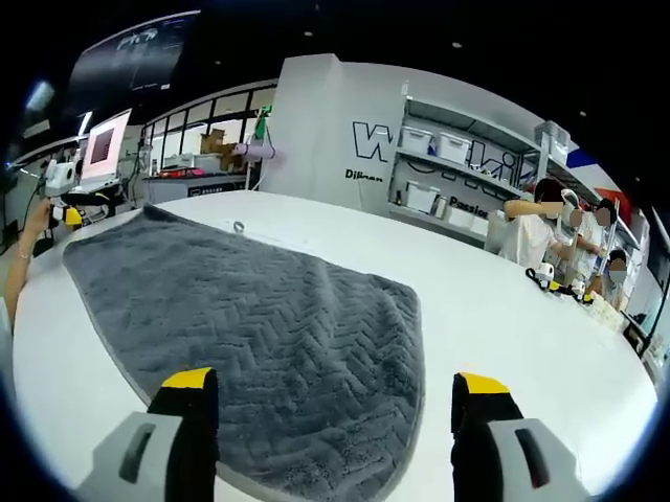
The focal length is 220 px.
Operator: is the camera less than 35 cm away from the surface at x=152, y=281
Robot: Yep.
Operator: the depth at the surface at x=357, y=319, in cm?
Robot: About 23.9 cm.
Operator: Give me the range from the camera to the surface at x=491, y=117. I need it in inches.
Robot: About 64.8 in.
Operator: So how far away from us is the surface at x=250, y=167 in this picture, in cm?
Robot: About 227.2 cm.
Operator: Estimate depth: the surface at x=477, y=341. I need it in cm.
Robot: About 24.0 cm.
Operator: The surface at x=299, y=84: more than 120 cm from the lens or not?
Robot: Yep.
